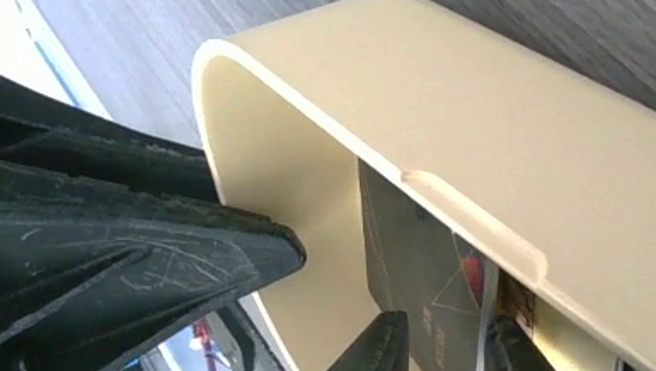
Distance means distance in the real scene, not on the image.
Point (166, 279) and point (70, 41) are 0.431 m apart.
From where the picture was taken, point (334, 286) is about 0.193 m away.
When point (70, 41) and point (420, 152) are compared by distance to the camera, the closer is point (420, 152).
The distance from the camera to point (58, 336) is 0.190 m.
